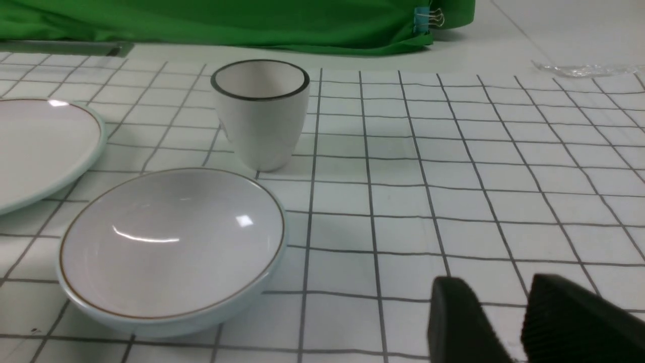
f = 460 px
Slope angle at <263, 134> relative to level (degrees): 79
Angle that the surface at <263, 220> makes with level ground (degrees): 65
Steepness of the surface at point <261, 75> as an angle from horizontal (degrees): 63
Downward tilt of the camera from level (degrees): 38
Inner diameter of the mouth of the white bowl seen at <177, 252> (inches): 5
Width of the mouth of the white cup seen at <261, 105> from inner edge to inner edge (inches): 3
